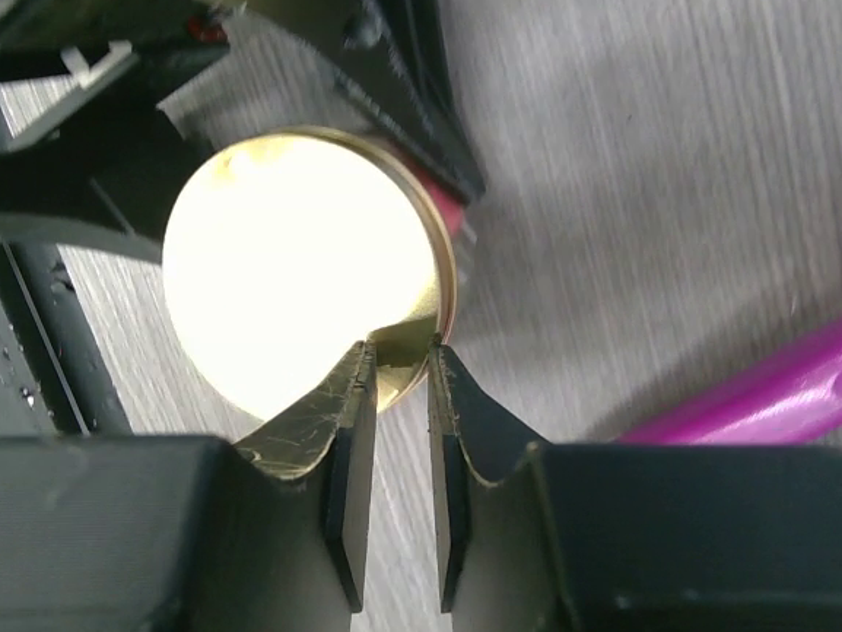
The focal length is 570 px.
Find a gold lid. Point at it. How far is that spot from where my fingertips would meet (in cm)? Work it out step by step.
Where the fingertips would meet: at (401, 359), depth: about 14.9 cm
Gold lid: at (308, 247), depth: about 14.8 cm
Forward = object depth - fingertip depth = 14.8 - 14.9 = -0.1 cm
Right of the fingertips: about -2.4 cm
Down from the fingertips: about -2.9 cm
Straight-line distance = sqrt(forward^2 + right^2 + down^2) = sqrt((-0.1)^2 + (-2.4)^2 + (-2.9)^2) = 3.8 cm
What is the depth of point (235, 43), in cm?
20.6
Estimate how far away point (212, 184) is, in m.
0.151
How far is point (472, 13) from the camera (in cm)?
18.6
